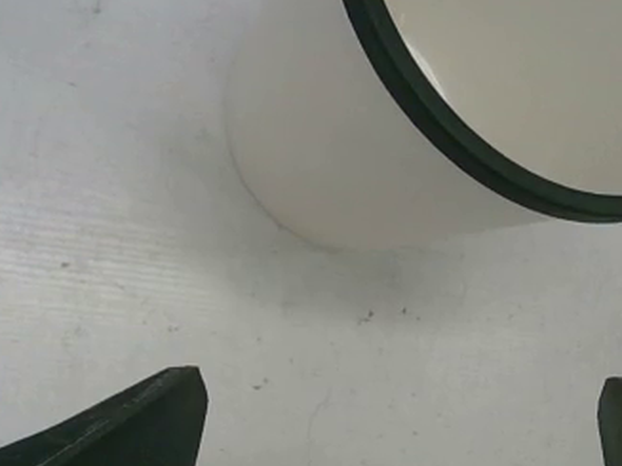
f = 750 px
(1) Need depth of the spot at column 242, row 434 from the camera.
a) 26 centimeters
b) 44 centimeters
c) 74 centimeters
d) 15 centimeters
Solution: b) 44 centimeters
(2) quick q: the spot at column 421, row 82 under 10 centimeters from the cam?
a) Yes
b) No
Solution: b) No
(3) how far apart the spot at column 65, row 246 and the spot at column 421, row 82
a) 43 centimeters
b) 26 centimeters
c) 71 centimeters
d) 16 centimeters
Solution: b) 26 centimeters
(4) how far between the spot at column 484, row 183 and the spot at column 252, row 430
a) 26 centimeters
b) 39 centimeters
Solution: a) 26 centimeters
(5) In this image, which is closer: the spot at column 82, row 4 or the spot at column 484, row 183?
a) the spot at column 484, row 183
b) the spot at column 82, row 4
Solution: a) the spot at column 484, row 183
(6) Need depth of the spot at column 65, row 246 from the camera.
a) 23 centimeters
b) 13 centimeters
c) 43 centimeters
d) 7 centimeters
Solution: c) 43 centimeters
